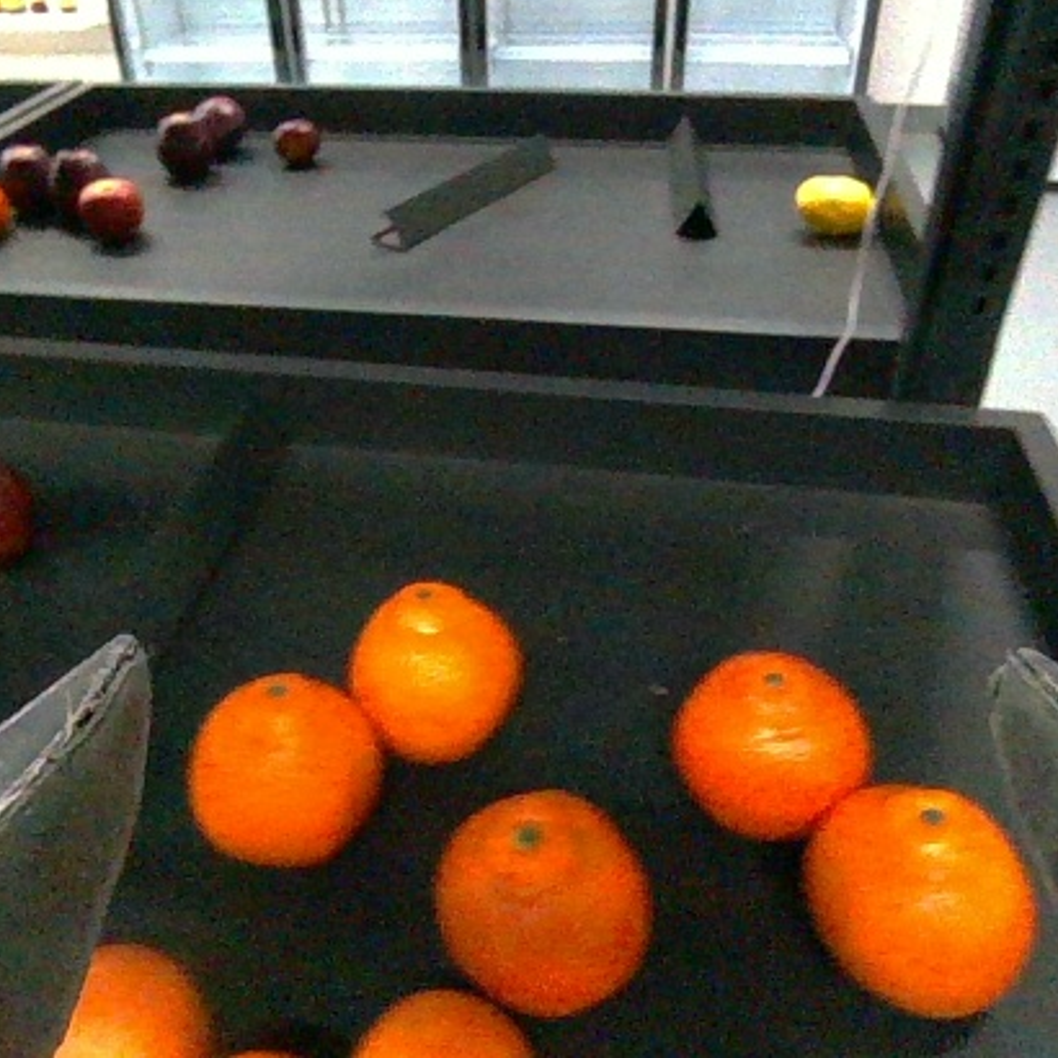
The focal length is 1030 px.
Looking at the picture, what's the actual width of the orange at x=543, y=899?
Close to 9.0 cm.
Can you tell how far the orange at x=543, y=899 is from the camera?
I'd estimate 41.7 cm.
